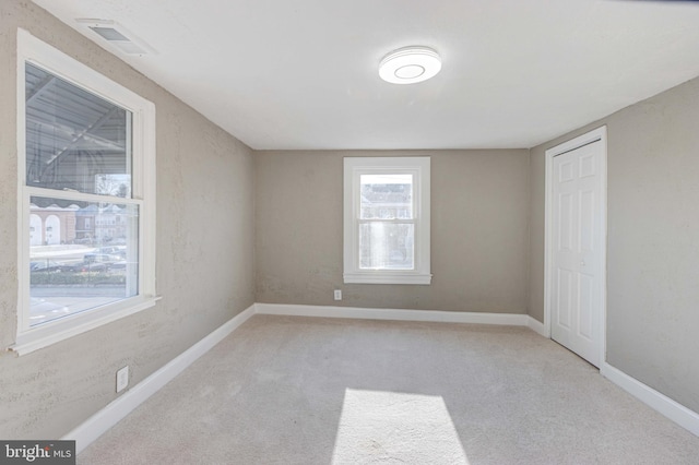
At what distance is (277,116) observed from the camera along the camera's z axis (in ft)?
10.00

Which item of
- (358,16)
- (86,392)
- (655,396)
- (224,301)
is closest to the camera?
(358,16)

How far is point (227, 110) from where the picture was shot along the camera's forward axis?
2.95m

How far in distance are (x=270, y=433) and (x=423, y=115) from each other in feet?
8.79

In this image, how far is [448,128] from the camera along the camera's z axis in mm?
3342

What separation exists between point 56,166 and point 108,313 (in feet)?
2.95

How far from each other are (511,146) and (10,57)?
4295 millimetres

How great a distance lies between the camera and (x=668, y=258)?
2.32 meters

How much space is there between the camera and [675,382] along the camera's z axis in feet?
7.41

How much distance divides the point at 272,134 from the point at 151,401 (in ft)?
8.74

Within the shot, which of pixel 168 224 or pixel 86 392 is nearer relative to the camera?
pixel 86 392

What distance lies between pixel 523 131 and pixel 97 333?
3.91 m

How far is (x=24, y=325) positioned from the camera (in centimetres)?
161

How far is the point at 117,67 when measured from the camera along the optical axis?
210cm

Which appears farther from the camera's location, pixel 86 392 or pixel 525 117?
pixel 525 117

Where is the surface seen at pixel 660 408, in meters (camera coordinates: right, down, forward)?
(2.13, 1.21, 2.32)

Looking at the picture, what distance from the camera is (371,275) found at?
4.36 m

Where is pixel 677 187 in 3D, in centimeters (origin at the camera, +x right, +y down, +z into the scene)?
(220, -30, 227)

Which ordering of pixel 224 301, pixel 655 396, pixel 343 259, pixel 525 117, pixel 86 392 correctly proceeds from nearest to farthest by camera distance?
pixel 86 392 → pixel 655 396 → pixel 525 117 → pixel 224 301 → pixel 343 259

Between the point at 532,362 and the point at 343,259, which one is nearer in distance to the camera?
the point at 532,362

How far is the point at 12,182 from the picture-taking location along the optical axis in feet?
5.07

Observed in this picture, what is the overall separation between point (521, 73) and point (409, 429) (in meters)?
2.36

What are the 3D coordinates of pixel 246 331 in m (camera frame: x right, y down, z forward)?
(-1.17, 1.12, 3.85)
